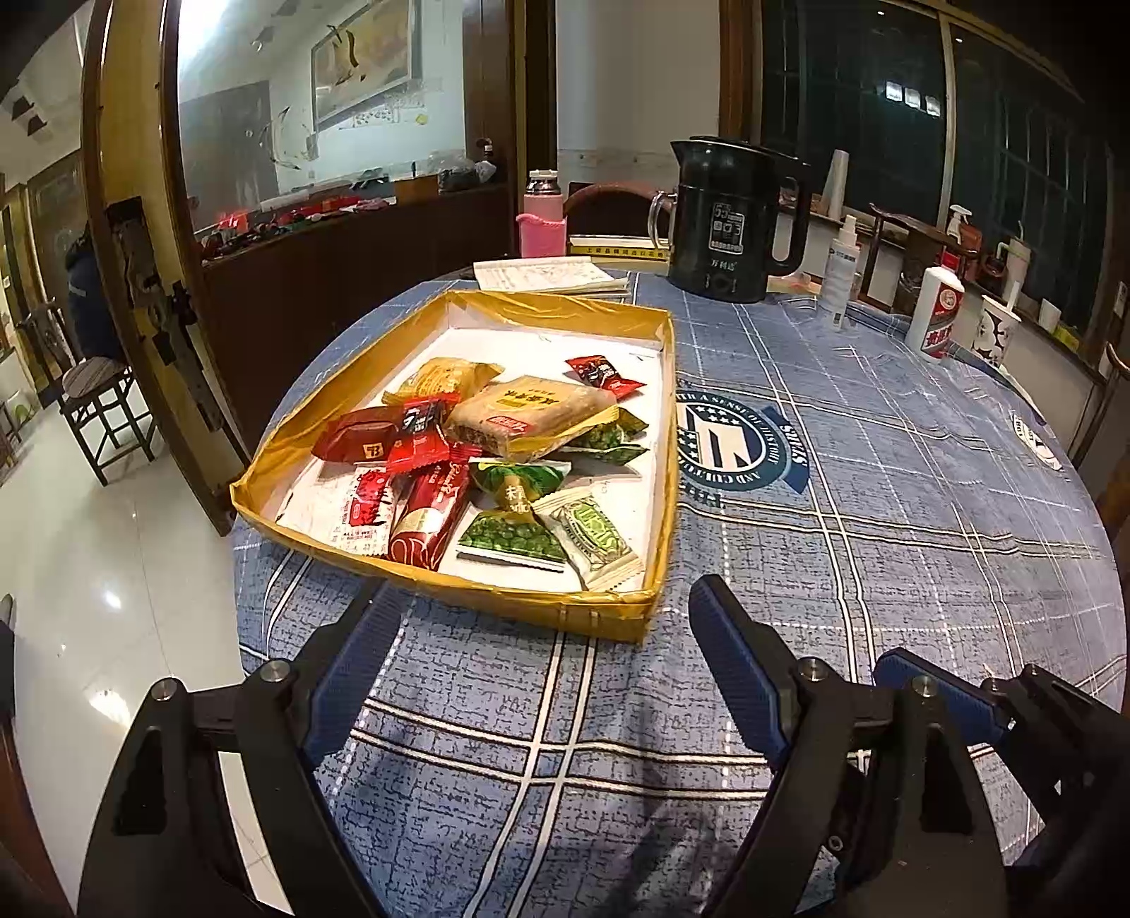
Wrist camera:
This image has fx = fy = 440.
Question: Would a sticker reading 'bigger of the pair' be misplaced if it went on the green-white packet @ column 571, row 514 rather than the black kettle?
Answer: yes

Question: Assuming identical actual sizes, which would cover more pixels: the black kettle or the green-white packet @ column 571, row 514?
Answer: the green-white packet

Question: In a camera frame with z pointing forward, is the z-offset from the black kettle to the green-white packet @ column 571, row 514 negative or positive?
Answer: negative

